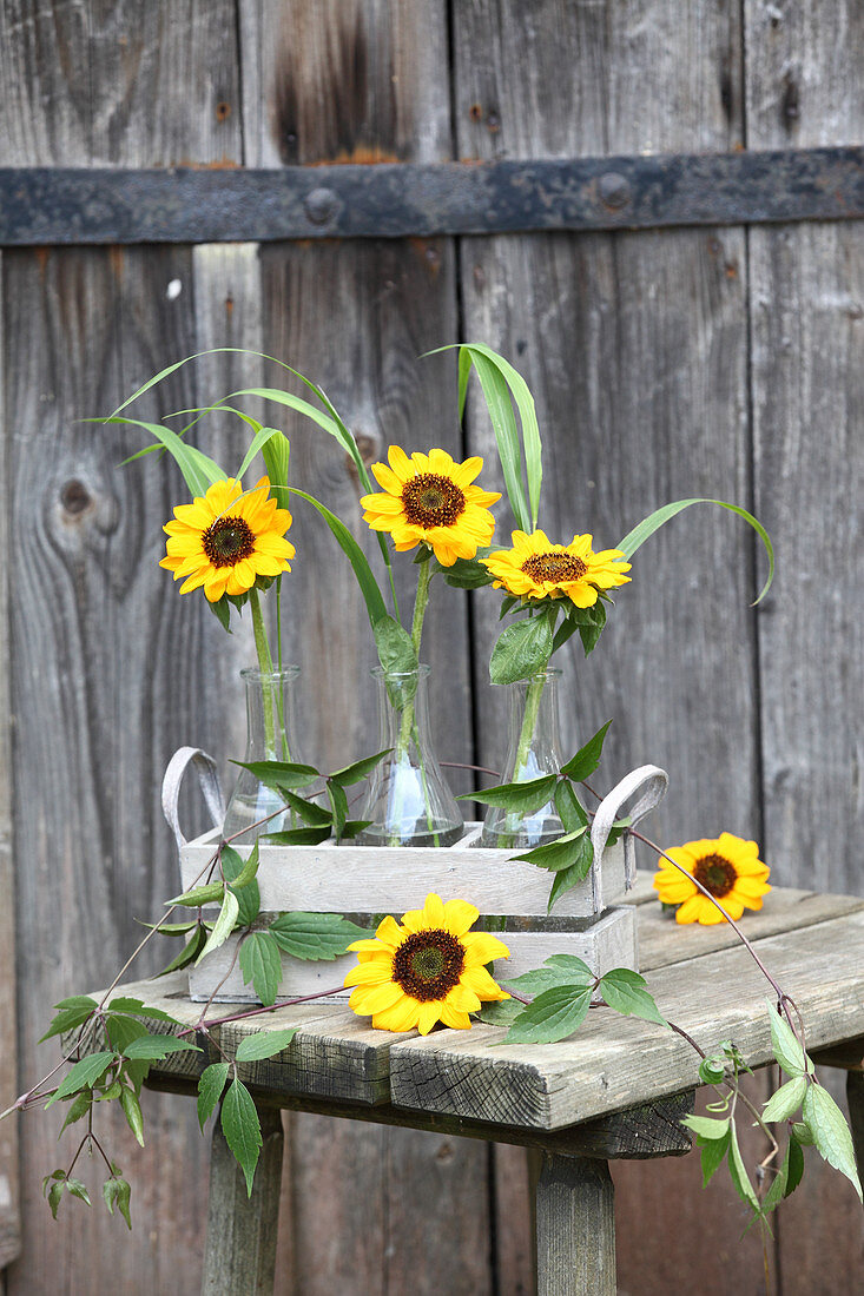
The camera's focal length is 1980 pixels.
- the green leaf near [679, 508] z-depth: 4.1 feet.
- less depth (the surface at [30, 88] vs the clear glass vase near [408, 772]): The clear glass vase near [408, 772].
- the crate handle near [637, 813] depth (from camera): 4.3 feet.
- the weathered wood crate near [424, 873] depth (from camera): 4.1 feet.
- viewer distance to the yellow sunflower near [426, 969]: 3.9 feet.
- real distance the green leaf near [679, 508] to the clear glass vase near [408, 772]: 0.8 feet.
- the surface at [595, 566] range from camera: 4.0 feet.
